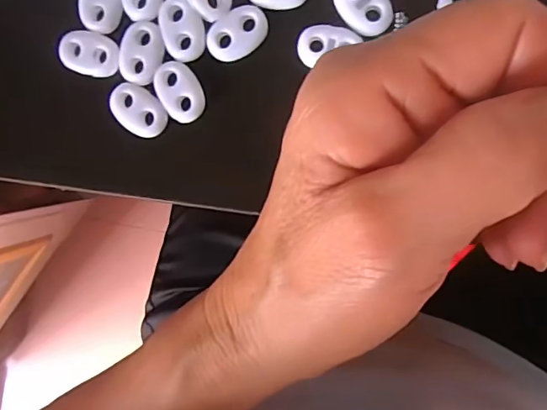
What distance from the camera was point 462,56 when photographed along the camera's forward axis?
0.11 metres

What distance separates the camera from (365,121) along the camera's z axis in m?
0.11

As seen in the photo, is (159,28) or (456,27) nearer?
(456,27)

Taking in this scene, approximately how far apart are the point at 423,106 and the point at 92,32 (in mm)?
130

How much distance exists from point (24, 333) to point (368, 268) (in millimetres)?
1116

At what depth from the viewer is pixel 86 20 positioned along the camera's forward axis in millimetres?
182

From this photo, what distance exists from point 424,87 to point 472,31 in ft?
0.05

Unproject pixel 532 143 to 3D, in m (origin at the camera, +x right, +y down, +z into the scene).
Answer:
(0.048, -0.012, 0.093)

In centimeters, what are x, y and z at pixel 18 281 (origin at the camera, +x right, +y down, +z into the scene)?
(-43.7, 13.0, 85.2)

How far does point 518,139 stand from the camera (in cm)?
9.3

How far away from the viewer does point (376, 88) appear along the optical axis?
4.24 inches

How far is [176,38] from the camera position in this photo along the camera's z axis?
17.9 centimetres

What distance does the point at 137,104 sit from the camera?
0.18 m

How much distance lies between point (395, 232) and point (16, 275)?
0.87m

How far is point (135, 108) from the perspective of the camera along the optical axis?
183 mm

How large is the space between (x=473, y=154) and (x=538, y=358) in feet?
1.22

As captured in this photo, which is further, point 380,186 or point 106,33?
point 106,33

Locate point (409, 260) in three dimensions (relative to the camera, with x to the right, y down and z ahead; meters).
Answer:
(0.027, 0.011, 0.098)

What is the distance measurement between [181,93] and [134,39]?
0.03m

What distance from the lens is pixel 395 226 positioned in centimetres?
9.7

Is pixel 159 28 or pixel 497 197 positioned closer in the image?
pixel 497 197
